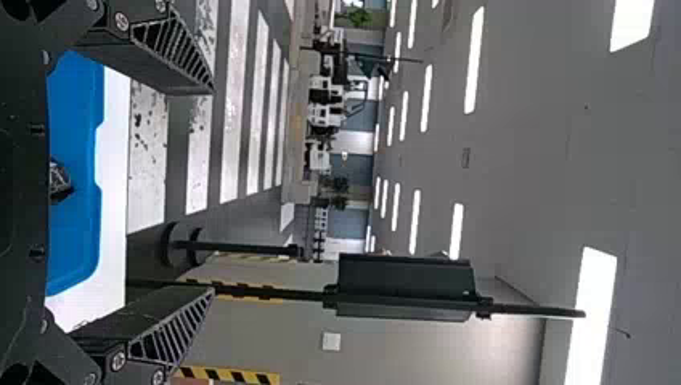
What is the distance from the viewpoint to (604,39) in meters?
2.158

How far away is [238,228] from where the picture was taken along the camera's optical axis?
4082 millimetres

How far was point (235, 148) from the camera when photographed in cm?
367.6

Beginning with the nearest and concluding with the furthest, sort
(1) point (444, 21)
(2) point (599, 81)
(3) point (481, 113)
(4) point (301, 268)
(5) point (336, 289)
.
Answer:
(5) point (336, 289) < (2) point (599, 81) < (4) point (301, 268) < (3) point (481, 113) < (1) point (444, 21)

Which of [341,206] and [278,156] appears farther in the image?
[341,206]

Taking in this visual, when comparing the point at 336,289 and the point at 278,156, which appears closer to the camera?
the point at 336,289

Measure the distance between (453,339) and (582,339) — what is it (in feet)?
2.585

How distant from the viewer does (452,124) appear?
518.6 centimetres

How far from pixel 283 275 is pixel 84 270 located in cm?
244.8

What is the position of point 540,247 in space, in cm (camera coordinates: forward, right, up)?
(265.7, 153.5, -43.7)

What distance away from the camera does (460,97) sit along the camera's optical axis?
4.932m

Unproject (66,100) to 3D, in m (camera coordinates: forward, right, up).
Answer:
(0.436, -0.347, 0.116)

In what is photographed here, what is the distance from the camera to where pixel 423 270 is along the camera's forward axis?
1.812 m

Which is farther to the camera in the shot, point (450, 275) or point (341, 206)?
point (341, 206)

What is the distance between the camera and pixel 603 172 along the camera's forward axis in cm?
206.8

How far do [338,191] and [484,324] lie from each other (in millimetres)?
10820

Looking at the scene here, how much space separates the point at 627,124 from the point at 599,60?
0.538 metres

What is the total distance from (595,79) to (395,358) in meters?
2.321

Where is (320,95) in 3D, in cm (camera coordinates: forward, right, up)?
(953.5, -56.2, 263.5)

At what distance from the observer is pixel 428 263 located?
1829 mm

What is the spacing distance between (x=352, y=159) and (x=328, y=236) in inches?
120.90

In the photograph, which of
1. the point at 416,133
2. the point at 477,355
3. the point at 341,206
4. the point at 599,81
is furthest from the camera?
the point at 341,206

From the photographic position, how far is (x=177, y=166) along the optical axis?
2429mm
